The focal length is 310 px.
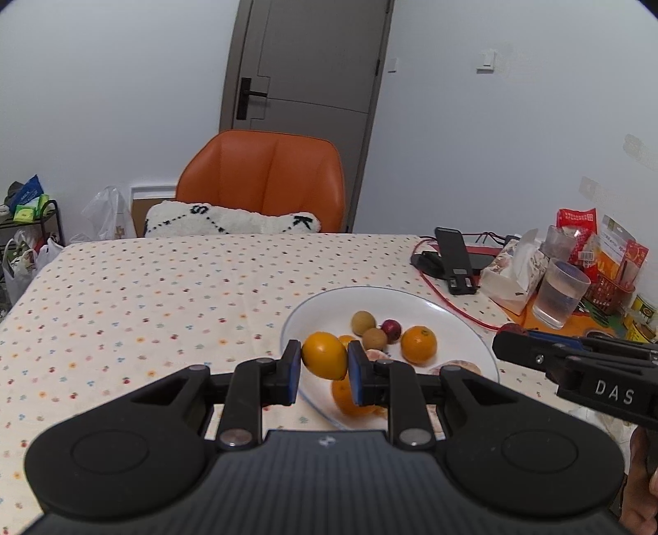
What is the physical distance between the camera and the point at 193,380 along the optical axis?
0.09 metres

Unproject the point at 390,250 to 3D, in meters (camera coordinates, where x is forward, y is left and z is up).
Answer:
(0.556, -0.117, 0.046)

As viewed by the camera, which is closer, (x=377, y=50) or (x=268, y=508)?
(x=268, y=508)

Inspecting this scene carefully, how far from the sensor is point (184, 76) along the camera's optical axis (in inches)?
48.19

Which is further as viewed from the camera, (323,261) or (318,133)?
(318,133)

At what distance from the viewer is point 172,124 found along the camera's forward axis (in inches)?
52.61

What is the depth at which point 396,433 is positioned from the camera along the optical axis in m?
0.06

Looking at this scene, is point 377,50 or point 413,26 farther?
point 377,50

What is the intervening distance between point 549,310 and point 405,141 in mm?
1263

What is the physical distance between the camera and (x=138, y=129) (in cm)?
127.0

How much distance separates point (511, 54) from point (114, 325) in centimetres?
132.2

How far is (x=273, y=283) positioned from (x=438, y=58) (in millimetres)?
1372

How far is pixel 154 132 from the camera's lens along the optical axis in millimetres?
1317

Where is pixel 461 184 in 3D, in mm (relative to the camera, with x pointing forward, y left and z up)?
(1114, -545, 366)

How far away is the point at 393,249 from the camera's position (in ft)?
1.84

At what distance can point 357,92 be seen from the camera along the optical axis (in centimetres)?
157.6

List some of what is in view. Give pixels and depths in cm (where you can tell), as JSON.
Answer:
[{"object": "orange chair", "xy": [263, 181], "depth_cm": 82.8}, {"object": "phone stand", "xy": [455, 259], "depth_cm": 47.4}, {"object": "white plate", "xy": [455, 341], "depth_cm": 30.4}, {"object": "yellow-orange citrus fruit", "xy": [325, 355], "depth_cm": 14.2}, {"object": "bench", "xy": [144, 296], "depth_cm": 32.6}, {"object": "red cable", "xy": [450, 304]}]

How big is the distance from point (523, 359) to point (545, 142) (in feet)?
3.10
